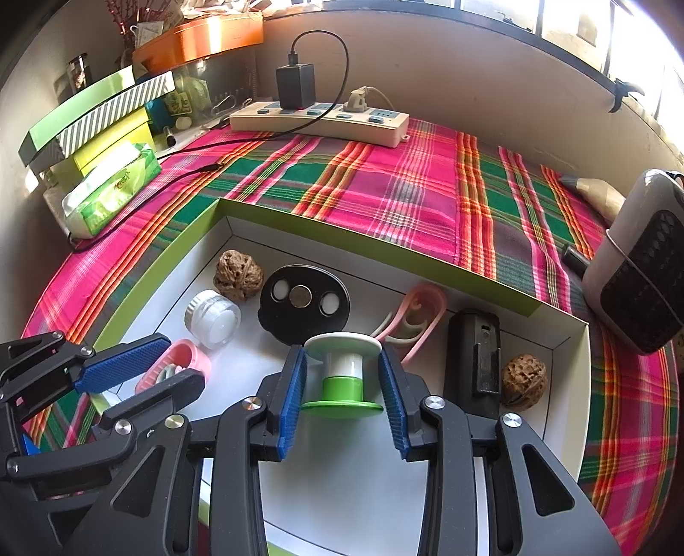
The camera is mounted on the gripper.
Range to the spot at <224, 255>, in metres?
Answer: 0.133 m
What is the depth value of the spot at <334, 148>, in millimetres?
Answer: 266 mm
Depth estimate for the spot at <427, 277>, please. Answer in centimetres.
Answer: 13.5 cm
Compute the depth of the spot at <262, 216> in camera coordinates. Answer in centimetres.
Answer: 15.3 cm
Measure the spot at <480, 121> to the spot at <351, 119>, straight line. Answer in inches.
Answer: 10.1 in
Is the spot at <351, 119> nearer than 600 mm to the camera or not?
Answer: yep
